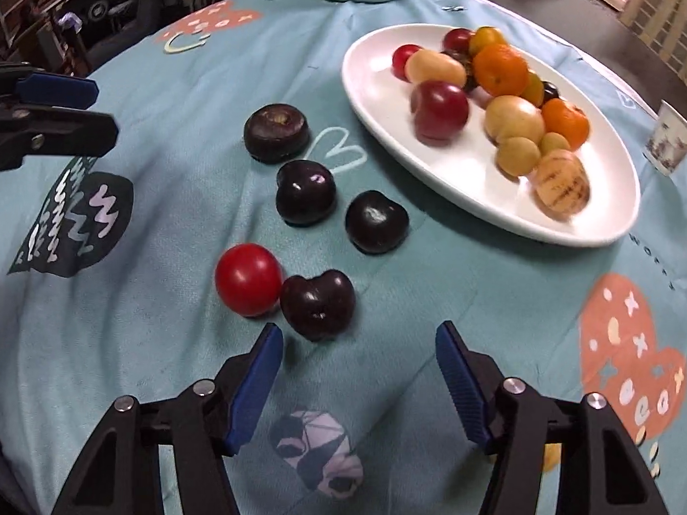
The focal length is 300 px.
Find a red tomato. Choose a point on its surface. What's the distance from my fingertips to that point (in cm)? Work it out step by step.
Where the fingertips would meet: pixel (363, 333), depth ≈ 12.9 cm
Red tomato: pixel (247, 279), depth ≈ 12.0 cm
Ahead = object depth - fingertip depth = 12.0 - 12.9 = -0.9 cm
Right of the fingertips ≈ -4.9 cm
Down from the fingertips ≈ -2.5 cm
Total distance = sqrt(ahead^2 + right^2 + down^2) = sqrt((-0.9)^2 + (-4.9)^2 + (-2.5)^2) = 5.6 cm
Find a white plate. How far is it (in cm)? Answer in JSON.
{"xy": [378, 93], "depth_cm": 20.1}
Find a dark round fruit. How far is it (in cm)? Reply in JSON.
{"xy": [277, 132], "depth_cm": 16.5}
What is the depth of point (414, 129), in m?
0.187
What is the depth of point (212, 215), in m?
0.155
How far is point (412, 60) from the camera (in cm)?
17.8
